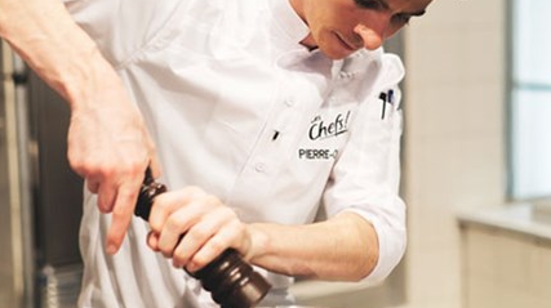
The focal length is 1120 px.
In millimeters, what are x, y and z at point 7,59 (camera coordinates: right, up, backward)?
(-594, 208, -2456)

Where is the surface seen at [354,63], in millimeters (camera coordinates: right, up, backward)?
(121, 139, -1728)

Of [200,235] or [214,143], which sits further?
[214,143]

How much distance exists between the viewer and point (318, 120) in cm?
171

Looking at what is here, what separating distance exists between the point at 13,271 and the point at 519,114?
5.30ft

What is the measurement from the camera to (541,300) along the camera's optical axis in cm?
315

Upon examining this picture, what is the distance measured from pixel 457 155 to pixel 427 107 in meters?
0.19

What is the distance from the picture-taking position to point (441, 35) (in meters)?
3.16

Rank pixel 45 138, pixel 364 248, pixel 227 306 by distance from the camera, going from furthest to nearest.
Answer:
pixel 45 138
pixel 364 248
pixel 227 306

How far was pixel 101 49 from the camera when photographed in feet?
5.39

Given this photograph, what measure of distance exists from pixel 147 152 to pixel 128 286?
18.5 inches

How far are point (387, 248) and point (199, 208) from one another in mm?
410

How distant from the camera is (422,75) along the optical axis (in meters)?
3.14

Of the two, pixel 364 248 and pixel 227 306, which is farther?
pixel 364 248

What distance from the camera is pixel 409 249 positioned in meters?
3.21

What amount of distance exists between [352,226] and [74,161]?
470mm

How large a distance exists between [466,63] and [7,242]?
1.42 m

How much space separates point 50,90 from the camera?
2.50m

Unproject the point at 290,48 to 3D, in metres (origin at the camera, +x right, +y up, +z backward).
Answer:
(0.02, 0.16, -1.69)

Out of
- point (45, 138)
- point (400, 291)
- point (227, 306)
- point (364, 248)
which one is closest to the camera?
point (227, 306)

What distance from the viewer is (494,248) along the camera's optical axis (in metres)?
3.24

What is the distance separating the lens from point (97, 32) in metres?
1.61
